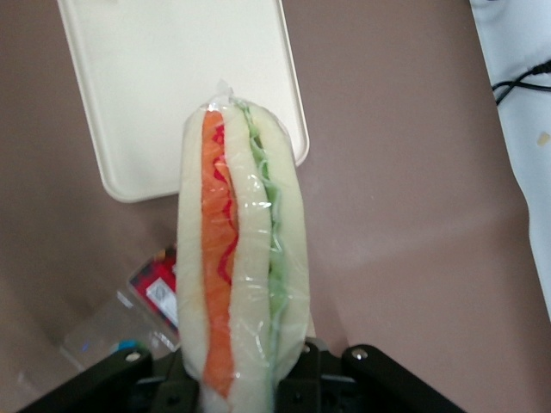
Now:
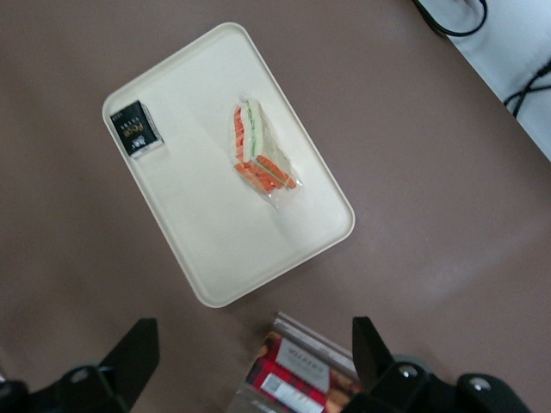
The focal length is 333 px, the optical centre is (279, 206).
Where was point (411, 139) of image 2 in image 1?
[393, 89]
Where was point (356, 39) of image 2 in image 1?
out of view
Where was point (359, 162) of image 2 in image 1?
[333, 93]
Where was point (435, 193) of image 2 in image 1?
[396, 153]
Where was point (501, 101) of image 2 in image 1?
[491, 84]
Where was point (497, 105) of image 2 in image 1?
[485, 85]
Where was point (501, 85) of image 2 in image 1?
[496, 68]
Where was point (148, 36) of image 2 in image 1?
out of view
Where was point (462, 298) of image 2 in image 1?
[383, 267]
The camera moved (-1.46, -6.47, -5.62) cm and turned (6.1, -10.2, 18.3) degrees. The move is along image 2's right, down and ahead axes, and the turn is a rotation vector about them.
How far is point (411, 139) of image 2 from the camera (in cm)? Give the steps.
Same point in image 1: (393, 89)
Lens distortion: small
With the camera's turn undone = (393, 89) rotated by (-6.1, 10.2, -18.3) degrees = (418, 81)
Disparity in y = 81 - 139 = -58 px
Pixels from centre = 81 - 206 = -125 px
Depth = (focal length * move down - pixels from centre * move ahead) / disparity = (333 * (-6.47) - (-125) * (-5.62)) / (-58) = (-2154.51 - 702.5) / (-58) = -2857.01 / (-58) = 49.3 cm
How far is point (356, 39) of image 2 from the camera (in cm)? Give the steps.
Same point in image 1: out of view, so can't triangulate
Depth ≈ 49.5 cm
